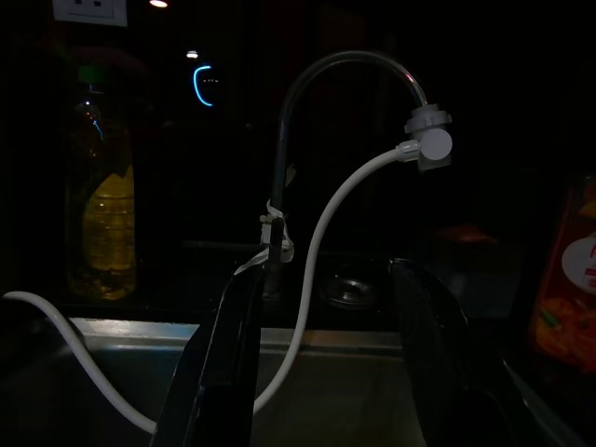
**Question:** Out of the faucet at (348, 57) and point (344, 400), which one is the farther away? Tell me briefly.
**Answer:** I'd go with point (344, 400).

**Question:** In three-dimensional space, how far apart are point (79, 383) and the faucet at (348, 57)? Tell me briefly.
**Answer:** It comes to 462 millimeters.

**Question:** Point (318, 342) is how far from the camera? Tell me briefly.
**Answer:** Roughly 462 millimeters.

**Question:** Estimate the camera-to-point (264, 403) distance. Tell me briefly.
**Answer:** About 444 millimeters.

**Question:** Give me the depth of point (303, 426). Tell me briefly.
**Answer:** Roughly 471 millimeters.

